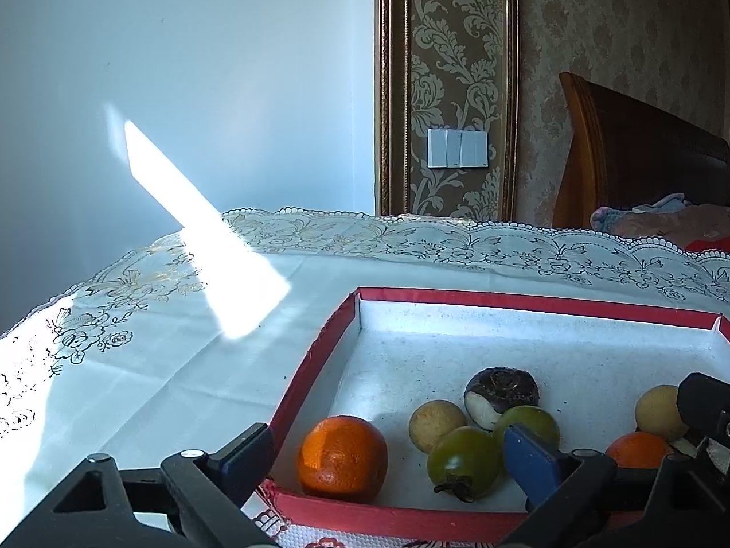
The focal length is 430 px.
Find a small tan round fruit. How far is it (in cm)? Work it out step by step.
Position in the image: (433, 419)
Edges: (411, 439), (456, 405)
Apparent size = sqrt((456 - 411)^2 + (439 - 405)^2) = 56 px
Physical size: about 2.8 cm
Depth = focal length * physical size / apparent size = 430 * 2.8 / 56 = 21.5 cm
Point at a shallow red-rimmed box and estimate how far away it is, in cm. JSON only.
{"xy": [395, 349], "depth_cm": 30.7}
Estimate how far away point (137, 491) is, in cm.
8.5
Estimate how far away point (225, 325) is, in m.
0.340
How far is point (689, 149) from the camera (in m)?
1.458
